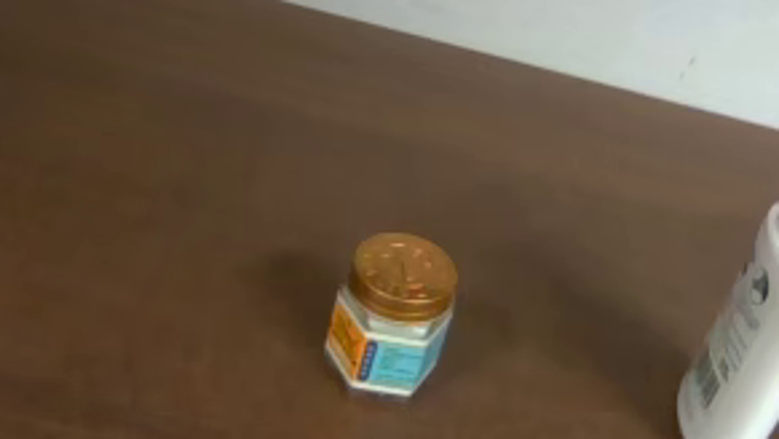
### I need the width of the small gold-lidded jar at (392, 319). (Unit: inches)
about 1.5 in

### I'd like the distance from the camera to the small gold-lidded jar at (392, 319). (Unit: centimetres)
about 30.3 cm

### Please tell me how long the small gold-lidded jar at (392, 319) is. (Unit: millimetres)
about 58 mm

